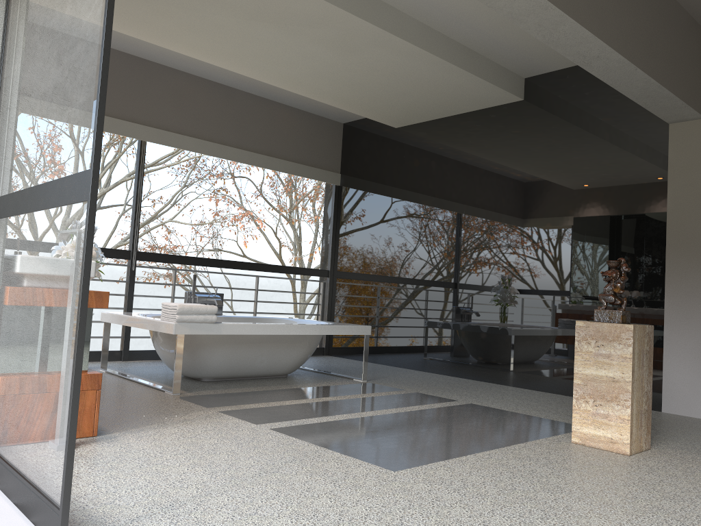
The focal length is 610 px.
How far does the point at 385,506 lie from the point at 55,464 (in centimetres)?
127

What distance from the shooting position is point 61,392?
248 centimetres

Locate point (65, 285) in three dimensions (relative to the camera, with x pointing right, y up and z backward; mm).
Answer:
(-1209, -120, -2574)

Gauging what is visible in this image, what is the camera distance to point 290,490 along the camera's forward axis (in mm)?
2335

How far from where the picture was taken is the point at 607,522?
86.0 inches

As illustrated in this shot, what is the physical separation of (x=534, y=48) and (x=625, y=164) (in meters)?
1.27

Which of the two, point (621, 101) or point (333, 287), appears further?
point (333, 287)

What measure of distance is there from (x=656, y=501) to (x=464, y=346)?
373 centimetres

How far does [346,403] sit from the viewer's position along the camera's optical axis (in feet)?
14.2

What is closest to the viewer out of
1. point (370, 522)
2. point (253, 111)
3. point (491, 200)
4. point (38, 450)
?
point (370, 522)

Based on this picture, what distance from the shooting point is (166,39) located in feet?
16.5

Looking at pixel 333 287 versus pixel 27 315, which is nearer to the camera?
pixel 27 315

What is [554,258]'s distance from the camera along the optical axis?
557 cm

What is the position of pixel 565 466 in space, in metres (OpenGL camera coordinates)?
(1.04, -1.01, -2.94)

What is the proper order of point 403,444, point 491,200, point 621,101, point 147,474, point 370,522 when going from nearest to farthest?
point 370,522 → point 147,474 → point 403,444 → point 621,101 → point 491,200

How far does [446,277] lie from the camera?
6447mm

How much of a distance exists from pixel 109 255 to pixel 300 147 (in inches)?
105

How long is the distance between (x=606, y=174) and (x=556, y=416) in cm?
222

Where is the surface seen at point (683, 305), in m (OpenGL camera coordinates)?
(2.60, -0.38, -4.74)

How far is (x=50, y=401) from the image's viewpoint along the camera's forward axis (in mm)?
2339

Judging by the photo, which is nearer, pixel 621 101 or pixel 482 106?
pixel 621 101

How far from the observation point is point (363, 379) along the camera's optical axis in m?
5.48

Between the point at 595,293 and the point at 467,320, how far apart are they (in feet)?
4.47
